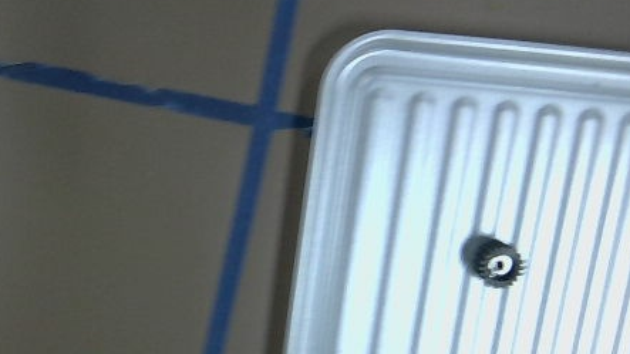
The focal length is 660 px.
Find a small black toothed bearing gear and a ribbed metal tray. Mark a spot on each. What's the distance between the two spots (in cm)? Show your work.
Small black toothed bearing gear: at (497, 262), depth ≈ 31.3 cm
Ribbed metal tray: at (452, 138), depth ≈ 31.0 cm
Gap in the image plane ≈ 6.2 cm
Depth gap = 31.3 − 31.0 = 0.3 cm
Total distance = √(gap in the image plane² + depth gap²) = √(6.2² + 0.3²) = 6.2 cm
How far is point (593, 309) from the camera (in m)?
0.324
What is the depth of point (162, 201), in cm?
31.6
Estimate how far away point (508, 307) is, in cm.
32.4
